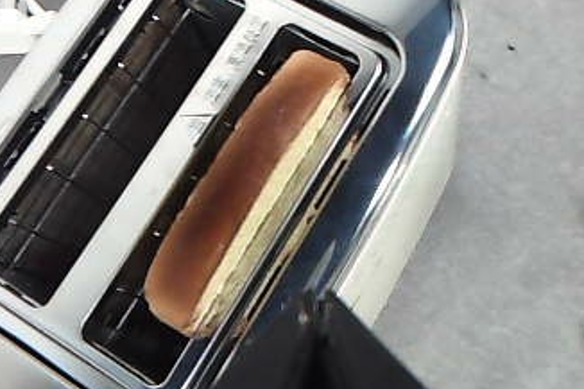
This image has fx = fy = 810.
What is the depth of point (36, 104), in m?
0.33
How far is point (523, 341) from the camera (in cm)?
44.4
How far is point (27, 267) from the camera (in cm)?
33.4
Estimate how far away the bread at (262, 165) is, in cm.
28.0
